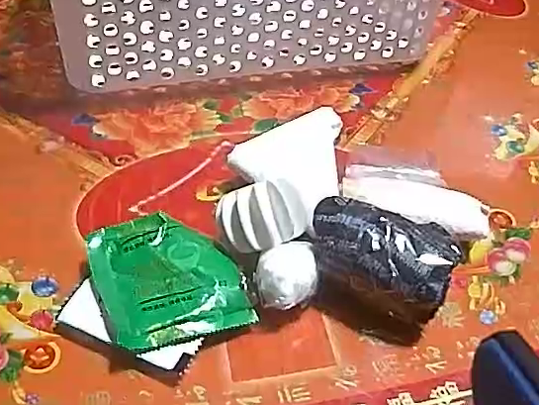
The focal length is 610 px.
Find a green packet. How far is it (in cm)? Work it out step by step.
Pixel: (167, 278)
Opposite edges: (99, 305), (232, 259)
Size in pixels = sqrt((232 - 99)**2 + (305 - 259)**2) = 141 px
Actual size ~ 6.4 cm
Depth = focal length * actual size / size in pixels = 610 * 6.4 / 141 = 27.7 cm
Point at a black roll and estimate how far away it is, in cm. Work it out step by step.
Pixel: (385, 258)
Opposite edges: (365, 309), (395, 213)
Size in pixels = sqrt((395 - 365)**2 + (309 - 213)**2) = 101 px
Actual size ~ 4.5 cm
Depth = focal length * actual size / size in pixels = 610 * 4.5 / 101 = 27.2 cm
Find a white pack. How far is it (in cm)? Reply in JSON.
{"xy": [291, 150], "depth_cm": 33.0}
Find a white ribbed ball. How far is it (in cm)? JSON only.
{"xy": [261, 216], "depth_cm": 27.2}
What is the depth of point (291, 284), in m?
0.259
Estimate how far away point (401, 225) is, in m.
0.261
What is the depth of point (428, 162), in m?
0.360
